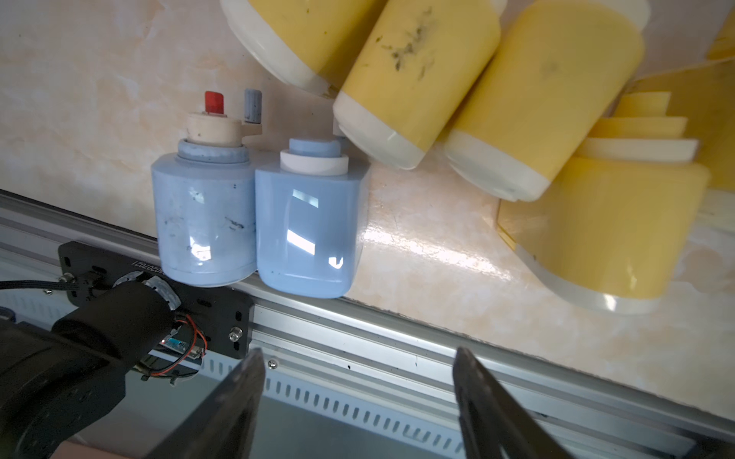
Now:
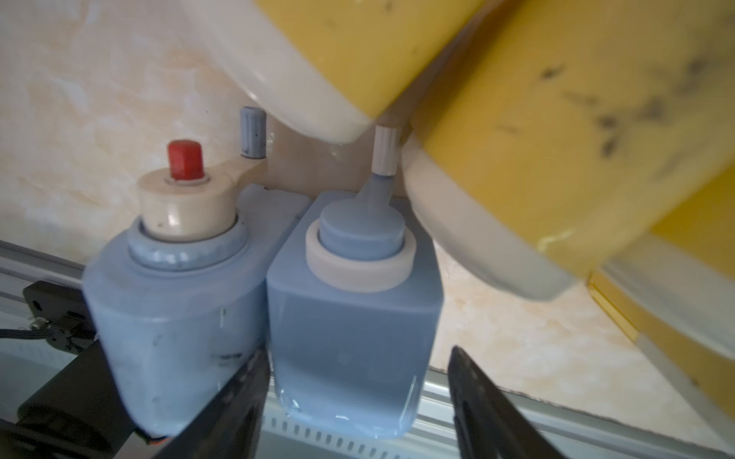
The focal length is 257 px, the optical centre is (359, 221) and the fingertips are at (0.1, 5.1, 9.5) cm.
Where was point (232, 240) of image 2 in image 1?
[239, 153]
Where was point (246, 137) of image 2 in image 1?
[248, 108]
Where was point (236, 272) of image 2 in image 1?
[241, 169]
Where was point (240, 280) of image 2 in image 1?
[243, 173]
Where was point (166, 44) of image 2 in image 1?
[198, 52]
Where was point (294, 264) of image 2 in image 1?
[276, 165]
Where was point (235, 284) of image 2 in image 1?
[240, 174]
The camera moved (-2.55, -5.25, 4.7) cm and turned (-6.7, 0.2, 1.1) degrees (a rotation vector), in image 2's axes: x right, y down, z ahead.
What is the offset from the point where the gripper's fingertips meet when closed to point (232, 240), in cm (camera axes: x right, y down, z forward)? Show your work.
Same point in image 1: (239, 153)
Lens distortion: small
With the camera's turn undone = (239, 153) rotated by (6.7, -0.2, -1.1) degrees = (232, 122)
Disparity in y = 122 - 240 = -118 px
Pixels from centre = 122 - 221 = -99 px
Depth = (focal length · move down - pixels from centre · move ahead) / disparity = (257 · (-5.25) - (-99) · 4.7) / (-118) = (-1349.25 - (-465.3)) / (-118) = -883.95 / (-118) = 7.5 cm
Right of the camera = (x - centre x) · depth / focal length = (232 - 359) · 7.5 / 257 = -3.7 cm
Down from the camera = (y - centre y) · depth / focal length = (240 - 221) · 7.5 / 257 = 0.6 cm
Offset = (right, down, depth) - fingertips = (-3.7, 0.6, 7.5) - (0.1, 5.1, 9.5) = (-3.8, -4.5, -2.0) cm
Would closing now pinch that exact spot? no
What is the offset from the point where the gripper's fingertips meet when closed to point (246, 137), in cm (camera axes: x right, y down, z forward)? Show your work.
Same point in image 1: (248, 108)
Lens distortion: small, but non-square pixels can throw off triangulation
Depth by eye ≈ 11.6 cm
Right of the camera ≈ -5.1 cm
Down from the camera ≈ -3.5 cm
Offset = (right, down, depth) - fingertips = (-5.1, -3.5, 11.6) - (0.1, 5.1, 9.5) = (-5.2, -8.6, 2.1) cm
Would closing now pinch that exact spot? no
